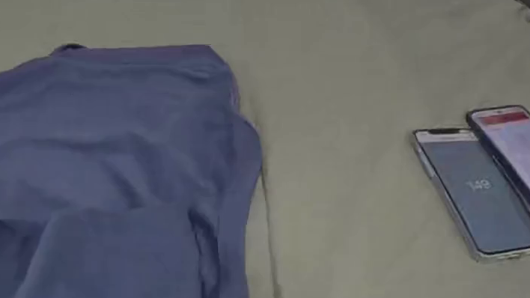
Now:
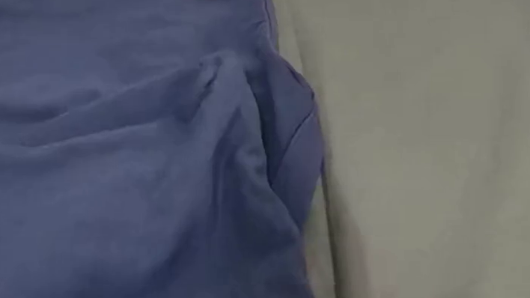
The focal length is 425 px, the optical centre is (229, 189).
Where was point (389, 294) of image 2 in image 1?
[297, 227]
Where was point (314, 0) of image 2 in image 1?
[265, 83]
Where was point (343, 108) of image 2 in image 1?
[276, 143]
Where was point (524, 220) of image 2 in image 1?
[383, 194]
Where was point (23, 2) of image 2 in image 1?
[76, 79]
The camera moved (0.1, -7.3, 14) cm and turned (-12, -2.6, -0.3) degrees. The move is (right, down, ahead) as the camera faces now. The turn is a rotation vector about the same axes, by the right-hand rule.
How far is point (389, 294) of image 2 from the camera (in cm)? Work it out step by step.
Same point in image 1: (297, 227)
Lens distortion: too large to triangulate
Depth ≈ 14.6 cm
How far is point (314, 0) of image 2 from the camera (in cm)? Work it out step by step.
Same point in image 1: (265, 83)
Lens distortion: too large to triangulate
Depth ≈ 25.6 cm
